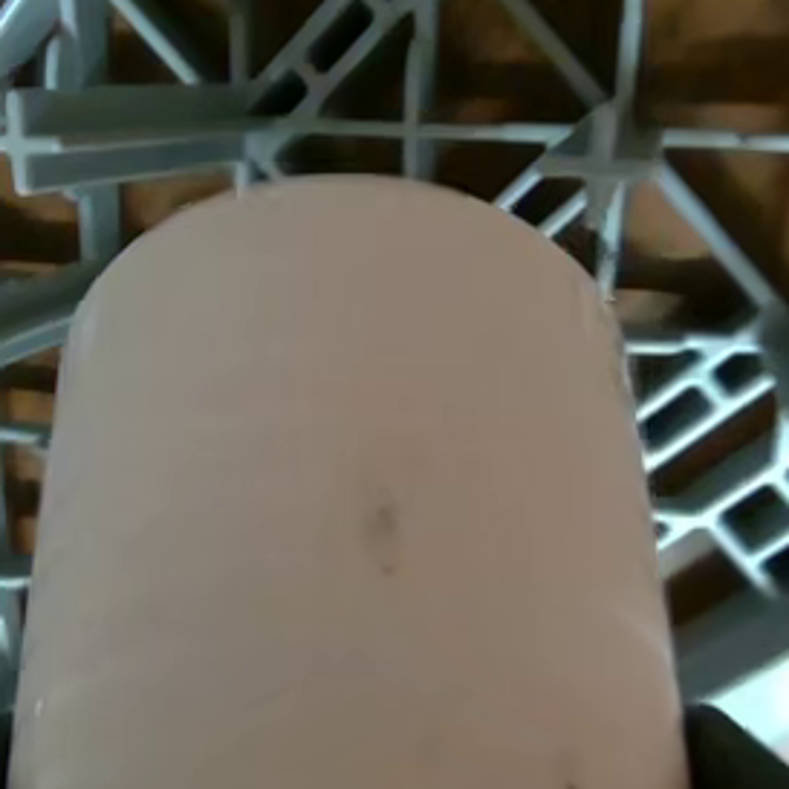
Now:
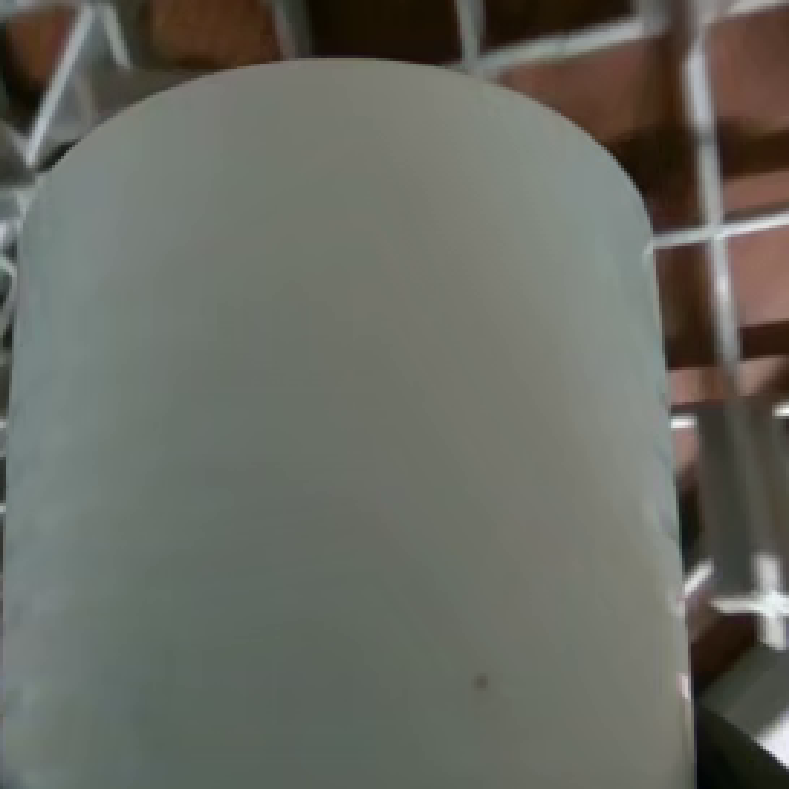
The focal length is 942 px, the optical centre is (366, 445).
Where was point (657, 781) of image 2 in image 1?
moved
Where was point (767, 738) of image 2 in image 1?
out of view
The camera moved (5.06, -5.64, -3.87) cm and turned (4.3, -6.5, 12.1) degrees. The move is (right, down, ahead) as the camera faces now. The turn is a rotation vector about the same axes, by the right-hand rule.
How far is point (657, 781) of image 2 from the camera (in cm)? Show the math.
In image 1: it moved, so can't triangulate
Depth ≈ 7.8 cm
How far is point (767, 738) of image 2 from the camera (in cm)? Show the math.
In image 1: out of view, so can't triangulate
Depth ≈ 19.1 cm
